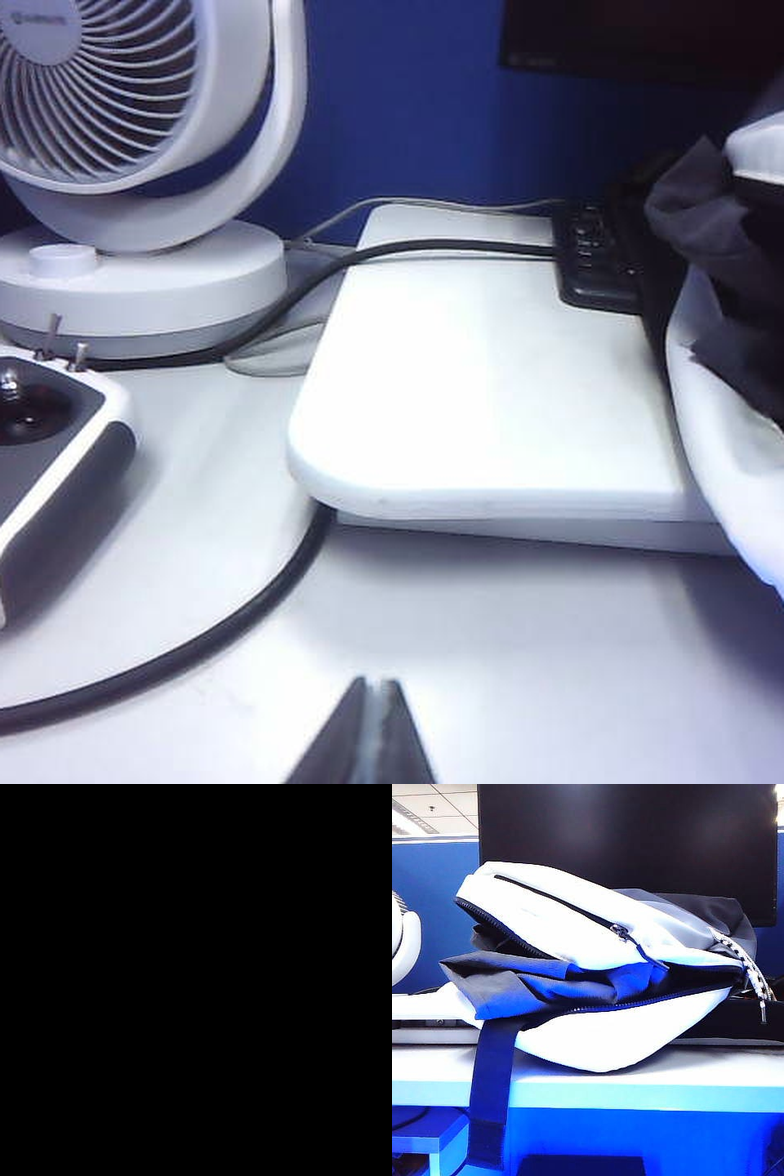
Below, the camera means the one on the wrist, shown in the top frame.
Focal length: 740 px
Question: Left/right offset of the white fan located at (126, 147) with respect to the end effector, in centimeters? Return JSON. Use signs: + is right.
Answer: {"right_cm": -18.6}

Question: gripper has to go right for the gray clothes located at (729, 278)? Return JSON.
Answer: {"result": true}

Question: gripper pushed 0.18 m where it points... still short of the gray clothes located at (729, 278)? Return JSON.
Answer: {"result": true}

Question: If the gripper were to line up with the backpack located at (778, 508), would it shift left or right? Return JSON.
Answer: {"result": "right"}

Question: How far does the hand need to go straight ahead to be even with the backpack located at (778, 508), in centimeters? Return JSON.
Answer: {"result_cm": 14.7}

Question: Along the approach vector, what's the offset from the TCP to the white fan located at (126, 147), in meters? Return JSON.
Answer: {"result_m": 0.393}

